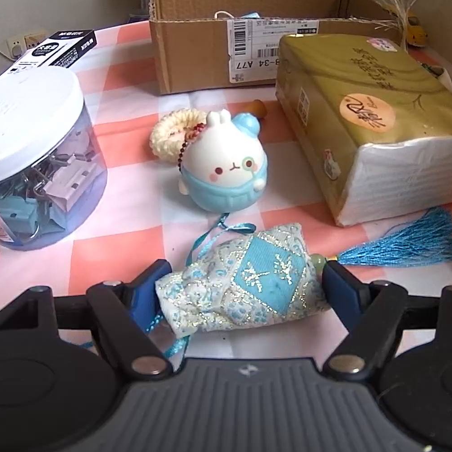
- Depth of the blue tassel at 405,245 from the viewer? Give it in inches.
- Somewhere near 6.9 in.
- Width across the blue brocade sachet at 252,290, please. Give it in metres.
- Maybe 0.038 m.
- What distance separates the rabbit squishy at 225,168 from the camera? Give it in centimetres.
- The camera is 16.1 cm from the rabbit squishy at 225,168.
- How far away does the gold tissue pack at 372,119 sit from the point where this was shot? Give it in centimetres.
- Maybe 15.5 cm.
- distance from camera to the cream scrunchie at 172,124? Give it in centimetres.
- Somewhere near 22.2 cm.
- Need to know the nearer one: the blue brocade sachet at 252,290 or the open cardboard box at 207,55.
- The blue brocade sachet, by the look of it.
